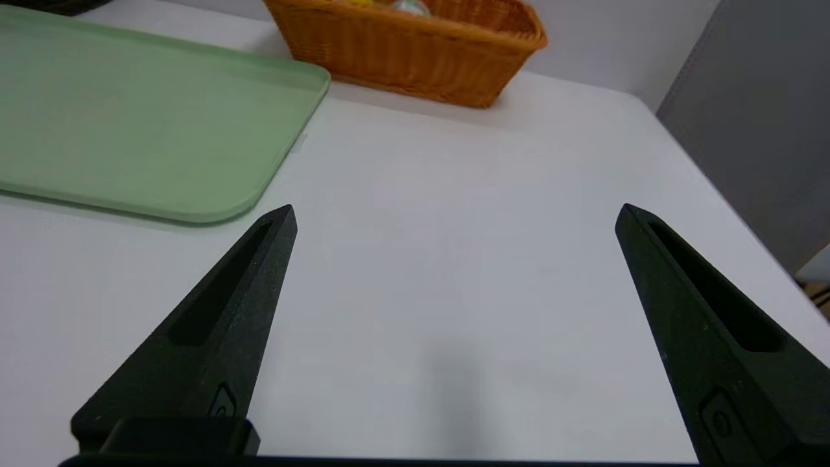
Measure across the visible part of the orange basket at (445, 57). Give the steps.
Physical size ≈ 24.9 cm
Opposite edges: (292, 53), (531, 53)
Apparent size = 531 - 292 = 239 px
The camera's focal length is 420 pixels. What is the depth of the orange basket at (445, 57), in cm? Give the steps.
Distance = focal length * physical size / apparent size = 420 * 24.9 / 239 = 43.8 cm
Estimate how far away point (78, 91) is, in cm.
34.6
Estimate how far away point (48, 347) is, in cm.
18.5
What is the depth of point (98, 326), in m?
0.20
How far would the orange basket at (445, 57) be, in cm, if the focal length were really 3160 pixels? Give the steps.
Distance = focal length * physical size / apparent size = 3160 * 24.9 / 239 = 329.2 cm
